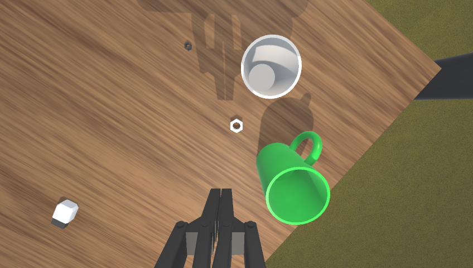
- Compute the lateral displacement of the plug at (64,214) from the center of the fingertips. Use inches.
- Roughly 11.3 in left.
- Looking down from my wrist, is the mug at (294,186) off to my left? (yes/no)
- no
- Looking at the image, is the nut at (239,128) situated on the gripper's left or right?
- Pretty sure it's right.
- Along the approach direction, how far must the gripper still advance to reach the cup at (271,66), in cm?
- Around 12.7 cm to go.
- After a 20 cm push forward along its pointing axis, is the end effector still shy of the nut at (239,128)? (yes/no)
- no
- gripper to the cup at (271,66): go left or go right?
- I'd say right.
